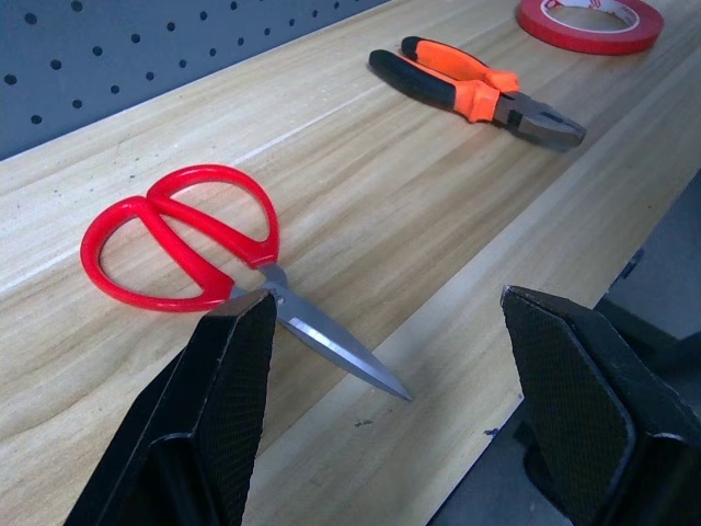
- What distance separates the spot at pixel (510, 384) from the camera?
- 160 millimetres
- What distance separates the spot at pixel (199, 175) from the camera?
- 234 millimetres
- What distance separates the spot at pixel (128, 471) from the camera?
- 58 millimetres
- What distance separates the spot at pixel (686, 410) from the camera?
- 60 millimetres
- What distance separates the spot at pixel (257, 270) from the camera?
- 195 millimetres
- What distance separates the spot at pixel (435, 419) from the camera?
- 153 millimetres
